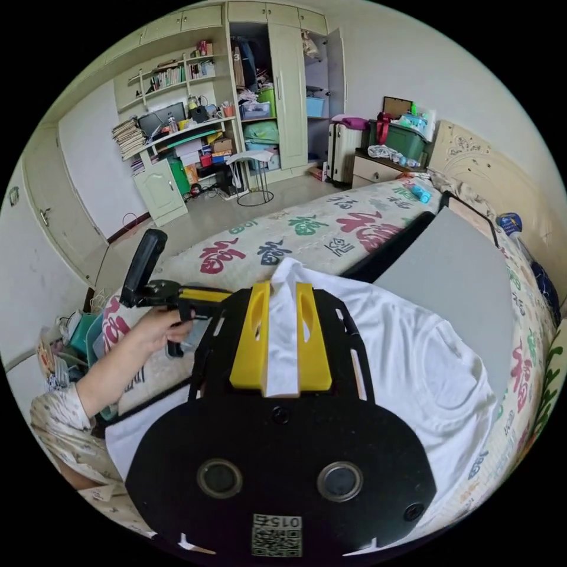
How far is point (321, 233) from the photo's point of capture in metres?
0.445

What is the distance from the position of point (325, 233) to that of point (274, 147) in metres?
2.151

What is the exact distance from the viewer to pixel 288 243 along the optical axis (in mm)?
423

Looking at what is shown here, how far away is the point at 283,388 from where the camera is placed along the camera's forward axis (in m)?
0.196

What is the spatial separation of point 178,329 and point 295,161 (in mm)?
2566

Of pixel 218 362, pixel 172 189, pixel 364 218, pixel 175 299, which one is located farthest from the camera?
pixel 172 189

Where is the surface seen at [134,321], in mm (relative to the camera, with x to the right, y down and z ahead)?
(-356, 81, 299)

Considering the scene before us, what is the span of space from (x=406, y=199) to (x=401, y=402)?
0.853 meters

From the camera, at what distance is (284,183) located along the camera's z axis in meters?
2.030

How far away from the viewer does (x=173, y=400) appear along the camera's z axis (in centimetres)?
19.5

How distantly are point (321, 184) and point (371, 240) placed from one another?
1985 mm

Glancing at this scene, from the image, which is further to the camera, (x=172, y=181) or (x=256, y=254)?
(x=172, y=181)

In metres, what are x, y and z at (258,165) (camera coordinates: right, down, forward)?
(-0.318, -1.591, 1.814)

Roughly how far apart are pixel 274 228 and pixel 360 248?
24.9 cm

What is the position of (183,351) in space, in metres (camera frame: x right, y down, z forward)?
(-0.178, 0.114, 0.251)

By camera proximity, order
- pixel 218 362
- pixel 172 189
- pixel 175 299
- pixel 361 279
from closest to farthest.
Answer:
pixel 218 362 < pixel 175 299 < pixel 361 279 < pixel 172 189

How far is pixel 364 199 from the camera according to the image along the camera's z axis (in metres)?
0.595

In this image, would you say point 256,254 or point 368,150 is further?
point 368,150

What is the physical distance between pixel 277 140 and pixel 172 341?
2.411 meters

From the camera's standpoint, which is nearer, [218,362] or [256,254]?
[218,362]

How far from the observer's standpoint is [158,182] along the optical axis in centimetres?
130.2

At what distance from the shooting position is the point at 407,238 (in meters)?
0.405

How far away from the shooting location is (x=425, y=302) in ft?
0.887
